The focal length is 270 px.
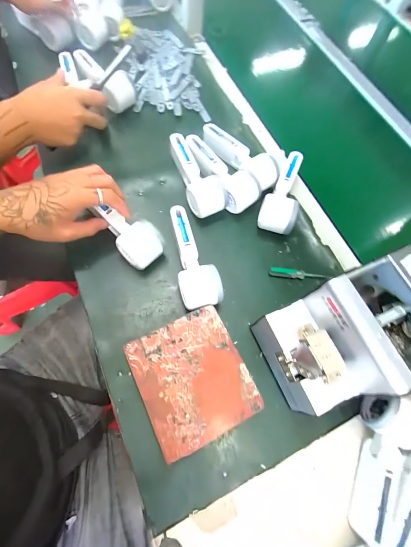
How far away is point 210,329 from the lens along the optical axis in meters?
0.36

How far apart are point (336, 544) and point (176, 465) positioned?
21.0cm

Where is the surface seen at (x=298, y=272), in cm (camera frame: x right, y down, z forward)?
(15.2, -0.2, 44.0)

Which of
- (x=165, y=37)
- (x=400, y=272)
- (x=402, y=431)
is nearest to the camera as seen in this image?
(x=400, y=272)

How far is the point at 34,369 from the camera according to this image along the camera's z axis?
1.546 ft

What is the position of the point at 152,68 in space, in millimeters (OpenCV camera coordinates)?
(-117, -455, 594)

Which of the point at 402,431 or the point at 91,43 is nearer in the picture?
the point at 402,431

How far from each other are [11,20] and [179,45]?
0.38 metres

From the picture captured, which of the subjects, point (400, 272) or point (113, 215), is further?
point (113, 215)

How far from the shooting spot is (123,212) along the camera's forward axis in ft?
1.27

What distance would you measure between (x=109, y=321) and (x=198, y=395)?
168 mm

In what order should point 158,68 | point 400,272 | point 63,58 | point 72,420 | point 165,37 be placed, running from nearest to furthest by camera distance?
1. point 400,272
2. point 72,420
3. point 63,58
4. point 158,68
5. point 165,37

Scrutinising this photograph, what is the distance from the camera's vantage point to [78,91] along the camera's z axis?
1.447ft

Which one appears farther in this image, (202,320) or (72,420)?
(72,420)

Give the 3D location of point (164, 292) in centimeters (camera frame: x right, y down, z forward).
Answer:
(-6.4, 2.9, 41.2)

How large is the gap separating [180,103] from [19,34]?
1.404ft

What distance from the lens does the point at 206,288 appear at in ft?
1.23

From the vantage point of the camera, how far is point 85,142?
519mm

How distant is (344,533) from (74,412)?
0.42m

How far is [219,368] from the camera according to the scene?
337 millimetres

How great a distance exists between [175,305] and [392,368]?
10.71 inches

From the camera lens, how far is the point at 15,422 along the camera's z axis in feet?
1.14

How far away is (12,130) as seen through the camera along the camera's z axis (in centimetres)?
39.3
